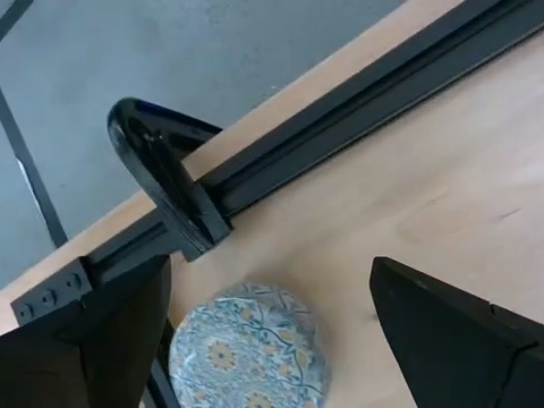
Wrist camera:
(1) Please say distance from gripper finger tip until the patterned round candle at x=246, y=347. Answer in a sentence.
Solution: From the fingertips, the distance to the patterned round candle at x=246, y=347 comes to 45 mm.
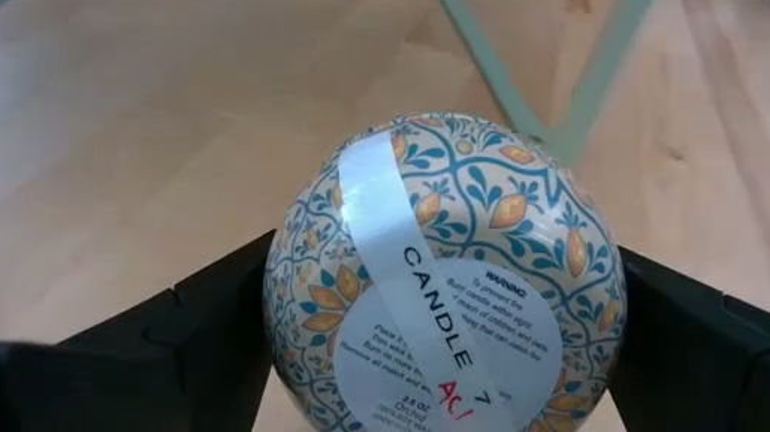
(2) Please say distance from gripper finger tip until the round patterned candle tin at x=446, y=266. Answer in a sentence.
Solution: From the fingertips, the distance to the round patterned candle tin at x=446, y=266 comes to 39 mm.
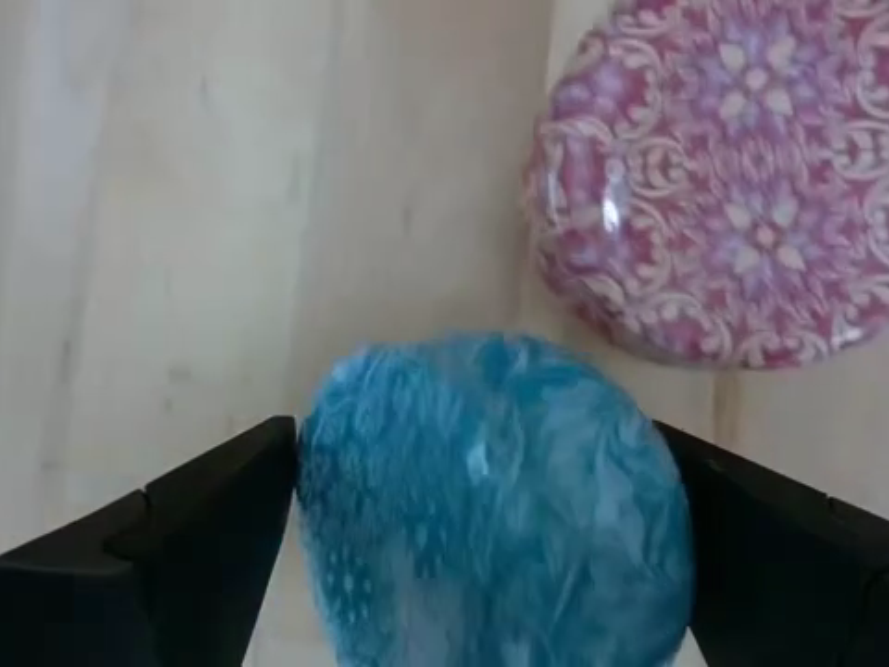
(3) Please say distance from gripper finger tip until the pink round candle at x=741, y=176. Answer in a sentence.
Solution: From the fingertips, the distance to the pink round candle at x=741, y=176 comes to 62 mm.
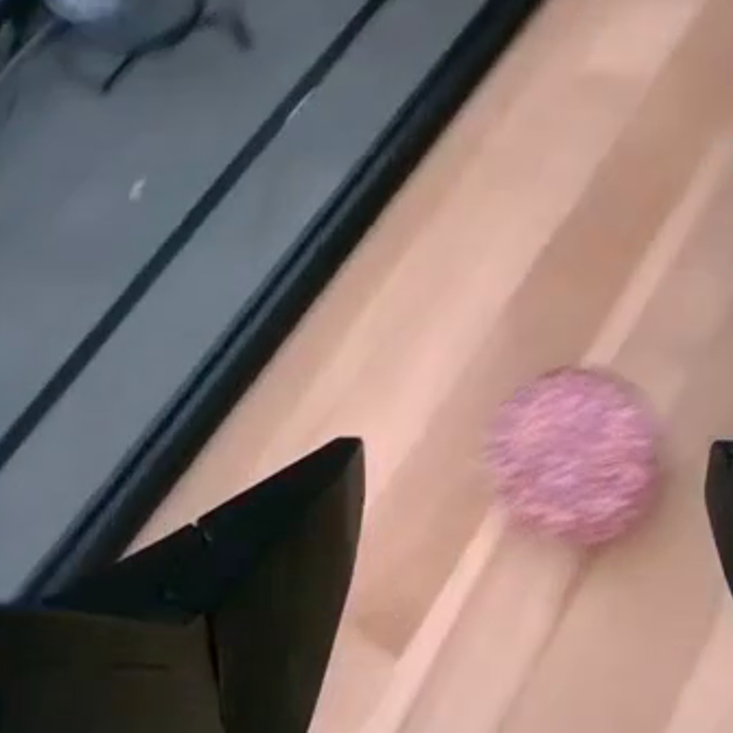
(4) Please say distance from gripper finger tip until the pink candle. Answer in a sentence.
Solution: From the fingertips, the distance to the pink candle comes to 145 mm.
